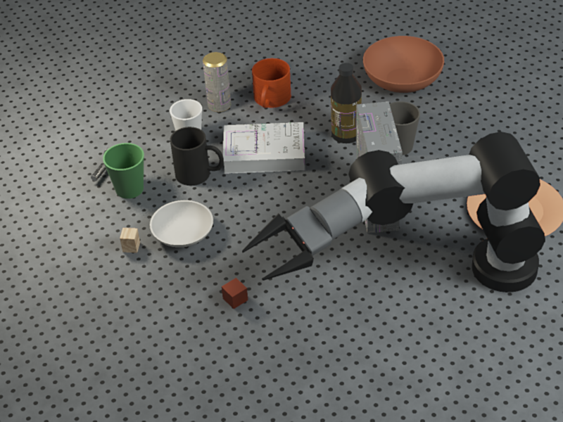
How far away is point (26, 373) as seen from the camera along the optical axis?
206.0cm

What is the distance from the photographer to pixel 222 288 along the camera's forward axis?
2146mm

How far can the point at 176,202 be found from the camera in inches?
91.32

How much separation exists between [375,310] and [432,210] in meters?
0.293

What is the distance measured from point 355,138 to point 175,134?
0.392 meters

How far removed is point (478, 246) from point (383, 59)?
2.113ft

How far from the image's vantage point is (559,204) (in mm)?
2293

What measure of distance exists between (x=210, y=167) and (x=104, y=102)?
373 millimetres

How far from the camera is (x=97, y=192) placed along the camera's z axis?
2397mm

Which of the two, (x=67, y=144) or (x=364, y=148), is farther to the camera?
(x=67, y=144)

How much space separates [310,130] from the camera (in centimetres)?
251.1

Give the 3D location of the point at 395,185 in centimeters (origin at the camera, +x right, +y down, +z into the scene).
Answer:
(20.4, -4.6, 203.9)

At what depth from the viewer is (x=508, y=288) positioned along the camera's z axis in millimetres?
2134

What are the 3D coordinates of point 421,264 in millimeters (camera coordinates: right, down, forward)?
(272, 104, 2208)

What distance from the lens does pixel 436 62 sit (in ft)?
8.579

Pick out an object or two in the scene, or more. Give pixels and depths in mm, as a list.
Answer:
- cube [234,293]: 2129 mm
- bowl [181,223]: 2314 mm

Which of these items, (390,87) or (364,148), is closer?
(364,148)
